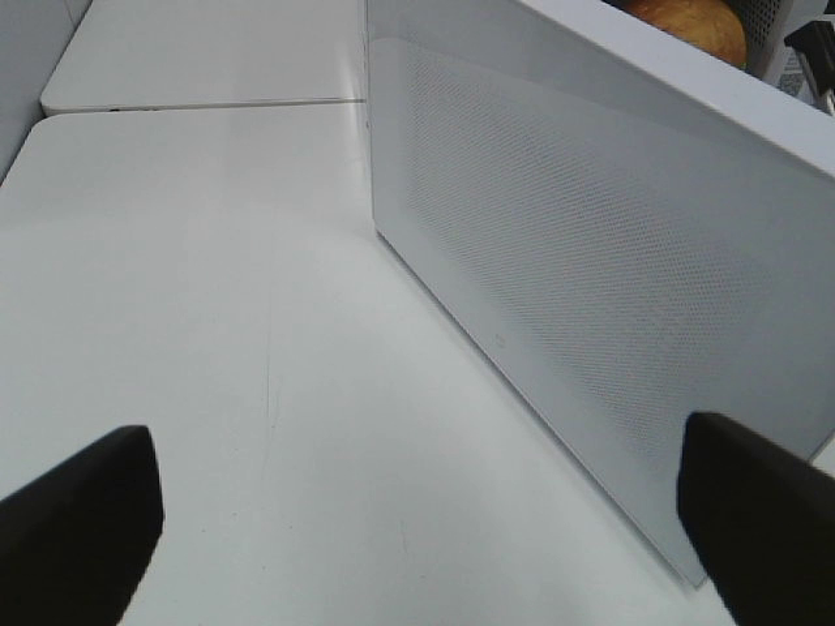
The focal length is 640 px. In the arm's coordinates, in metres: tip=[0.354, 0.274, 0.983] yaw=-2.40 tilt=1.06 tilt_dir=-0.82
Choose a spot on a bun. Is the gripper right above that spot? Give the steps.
Bun: pixel (692, 20)
Going straight down, the gripper lands: below the picture
Gap right in the picture ≈ 0.186 m
Gap up in the picture ≈ 0.363 m
Picture right, in the arm's axes = (cos(yaw), sin(yaw)) = (cos(-2.40), sin(-2.40)) = (-0.737, -0.675)
Picture up, in the arm's axes = (-sin(yaw), cos(yaw)) = (0.675, -0.737)
Move = gap right × picture right + gap up × picture up = 0.186 × (-0.737, -0.675) + 0.363 × (0.675, -0.737) = (0.108, -0.393) m
New position = tip + move = (0.354, 0.274) + (0.108, -0.393) = (0.462, -0.119) m
Length of the move = √(0.108² + (-0.393)²) = 0.408 m
Lined up (within 0.02 m)? 0.408 ≥ 0.02, so no
